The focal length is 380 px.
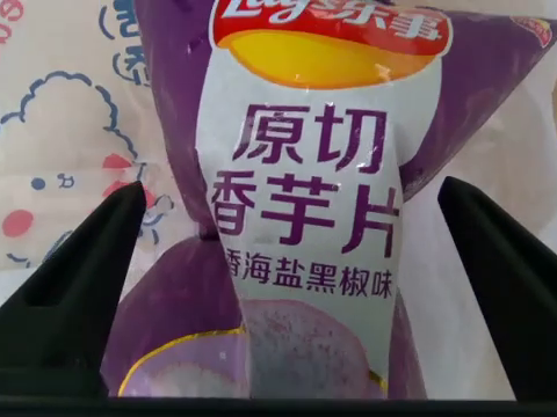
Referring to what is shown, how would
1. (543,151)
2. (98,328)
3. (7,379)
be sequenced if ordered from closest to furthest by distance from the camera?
(7,379), (98,328), (543,151)

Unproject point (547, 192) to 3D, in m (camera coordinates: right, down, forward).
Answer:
(0.111, -0.006, 0.160)

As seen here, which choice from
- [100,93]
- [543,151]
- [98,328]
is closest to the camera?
[98,328]

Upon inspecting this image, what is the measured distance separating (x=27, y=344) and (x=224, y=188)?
49mm

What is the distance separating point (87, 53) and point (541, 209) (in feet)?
0.782

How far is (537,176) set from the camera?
0.163 meters

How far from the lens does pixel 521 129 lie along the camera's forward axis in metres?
0.168

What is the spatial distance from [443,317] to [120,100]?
0.699 feet

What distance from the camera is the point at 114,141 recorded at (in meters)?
0.227

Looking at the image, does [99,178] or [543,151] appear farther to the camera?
[99,178]

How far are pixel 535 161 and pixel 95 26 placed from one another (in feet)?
0.745

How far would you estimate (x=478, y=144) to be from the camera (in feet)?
0.586

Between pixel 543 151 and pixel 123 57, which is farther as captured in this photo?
pixel 123 57

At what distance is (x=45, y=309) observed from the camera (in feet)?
0.237

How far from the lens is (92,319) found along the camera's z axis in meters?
0.081

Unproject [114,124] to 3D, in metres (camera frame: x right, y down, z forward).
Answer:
(-0.100, -0.051, 0.227)

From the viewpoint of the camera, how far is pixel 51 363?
0.065m

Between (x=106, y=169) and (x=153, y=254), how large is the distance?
64mm

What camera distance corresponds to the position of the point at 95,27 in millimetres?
203

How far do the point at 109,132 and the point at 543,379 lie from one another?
0.754 ft

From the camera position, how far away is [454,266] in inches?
6.77

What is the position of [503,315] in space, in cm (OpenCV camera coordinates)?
(5.3, 2.5, 9.1)

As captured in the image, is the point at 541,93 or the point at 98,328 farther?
the point at 541,93
